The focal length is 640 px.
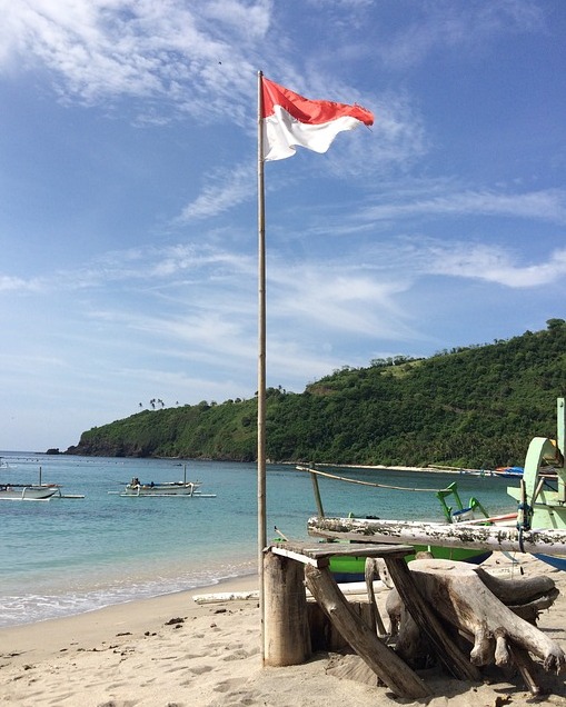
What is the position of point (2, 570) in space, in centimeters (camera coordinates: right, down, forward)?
(-726, 563, 1669)

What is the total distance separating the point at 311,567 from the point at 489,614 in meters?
1.38

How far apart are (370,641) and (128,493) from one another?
4471 cm

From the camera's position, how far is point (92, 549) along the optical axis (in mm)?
20672

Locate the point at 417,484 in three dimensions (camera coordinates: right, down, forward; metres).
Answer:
(13.90, 13.50, 66.56)

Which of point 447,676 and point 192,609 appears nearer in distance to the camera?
point 447,676

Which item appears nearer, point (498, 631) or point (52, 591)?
point (498, 631)

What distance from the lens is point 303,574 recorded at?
18.7 feet

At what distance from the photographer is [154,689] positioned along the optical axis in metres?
6.00

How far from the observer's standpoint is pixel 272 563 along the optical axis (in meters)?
5.62

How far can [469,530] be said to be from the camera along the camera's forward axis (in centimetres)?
596

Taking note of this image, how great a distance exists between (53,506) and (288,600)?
35.8m

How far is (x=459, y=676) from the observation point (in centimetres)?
511

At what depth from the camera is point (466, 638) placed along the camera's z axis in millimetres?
5113

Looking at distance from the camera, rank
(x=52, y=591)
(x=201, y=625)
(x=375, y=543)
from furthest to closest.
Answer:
(x=52, y=591)
(x=201, y=625)
(x=375, y=543)

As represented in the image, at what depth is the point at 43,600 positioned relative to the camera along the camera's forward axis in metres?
13.1

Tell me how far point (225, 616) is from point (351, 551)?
19.6 feet

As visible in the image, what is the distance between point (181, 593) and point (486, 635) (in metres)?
10.1

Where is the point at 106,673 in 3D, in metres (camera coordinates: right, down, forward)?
(-1.94, 3.52, 7.09)

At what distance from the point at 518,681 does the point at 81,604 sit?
9.93 m

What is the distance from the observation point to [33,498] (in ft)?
133

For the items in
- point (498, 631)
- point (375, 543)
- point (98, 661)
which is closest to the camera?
point (498, 631)

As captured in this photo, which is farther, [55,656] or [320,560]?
[55,656]
